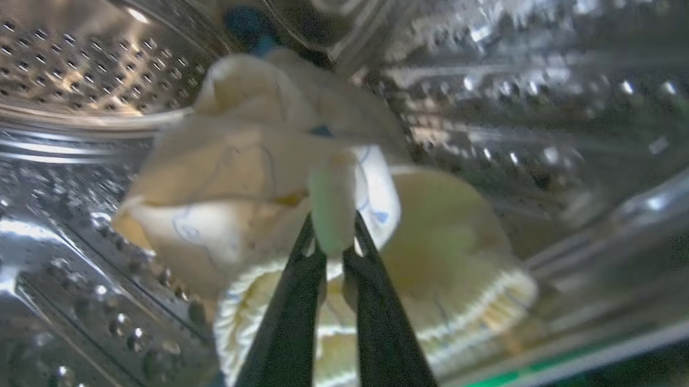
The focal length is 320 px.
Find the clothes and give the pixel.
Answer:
(234,167)

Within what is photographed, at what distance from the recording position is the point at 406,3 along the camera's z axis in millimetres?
251

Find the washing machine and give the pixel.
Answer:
[52,63]

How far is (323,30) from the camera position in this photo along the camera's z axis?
287mm

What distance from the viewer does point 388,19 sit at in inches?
10.47

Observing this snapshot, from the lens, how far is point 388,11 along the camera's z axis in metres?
0.263

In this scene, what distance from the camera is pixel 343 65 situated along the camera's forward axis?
12.00 inches

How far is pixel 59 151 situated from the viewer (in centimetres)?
26.7
